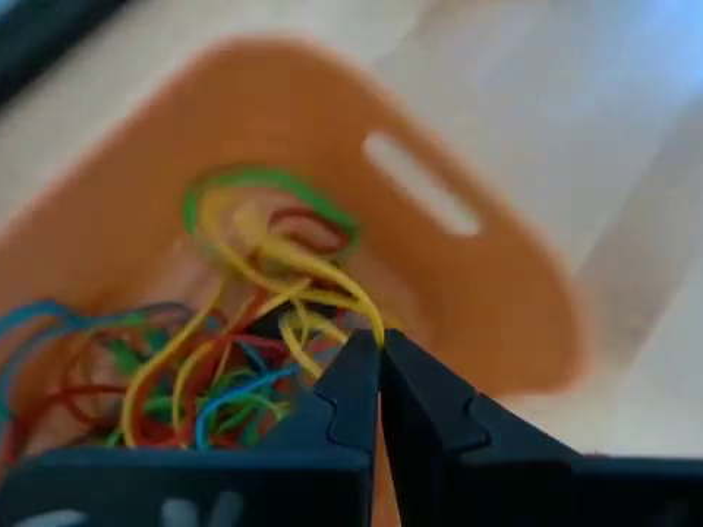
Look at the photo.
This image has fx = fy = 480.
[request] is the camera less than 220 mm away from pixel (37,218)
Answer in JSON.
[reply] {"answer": true}
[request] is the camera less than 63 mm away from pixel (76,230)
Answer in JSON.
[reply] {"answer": false}
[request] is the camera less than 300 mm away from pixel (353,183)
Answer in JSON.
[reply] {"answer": true}
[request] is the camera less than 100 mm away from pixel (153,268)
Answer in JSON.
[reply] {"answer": false}
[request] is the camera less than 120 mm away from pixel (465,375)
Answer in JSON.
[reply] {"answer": false}
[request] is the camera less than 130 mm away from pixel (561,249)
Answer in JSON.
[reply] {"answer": false}
